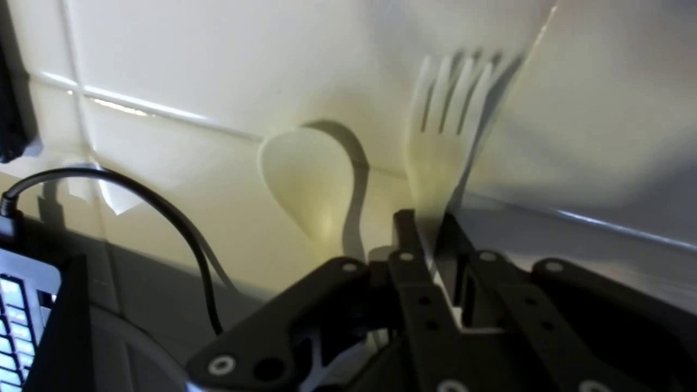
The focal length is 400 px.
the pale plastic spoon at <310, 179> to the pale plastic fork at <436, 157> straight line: 4.9 centimetres
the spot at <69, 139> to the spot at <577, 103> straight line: 19.8 centimetres
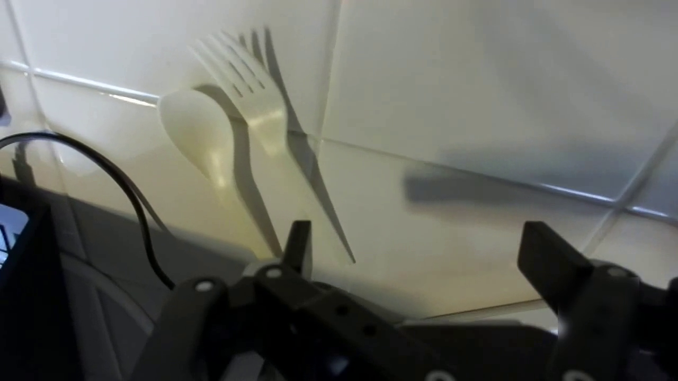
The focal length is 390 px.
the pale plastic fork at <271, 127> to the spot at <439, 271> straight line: 13.0 centimetres
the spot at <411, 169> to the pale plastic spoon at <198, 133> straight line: 11.0 centimetres
